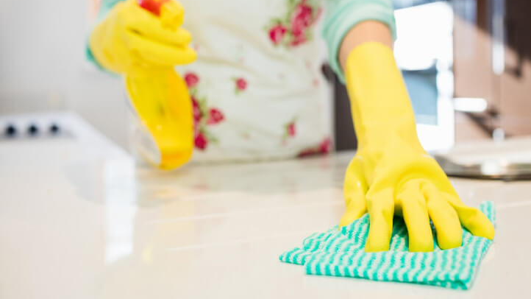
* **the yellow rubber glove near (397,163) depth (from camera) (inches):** 35.1
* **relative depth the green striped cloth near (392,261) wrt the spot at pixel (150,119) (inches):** -15.6
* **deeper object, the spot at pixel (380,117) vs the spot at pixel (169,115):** spot at pixel (169,115)
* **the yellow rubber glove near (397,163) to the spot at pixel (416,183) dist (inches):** 1.3
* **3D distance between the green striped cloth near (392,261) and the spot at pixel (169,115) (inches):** 20.9
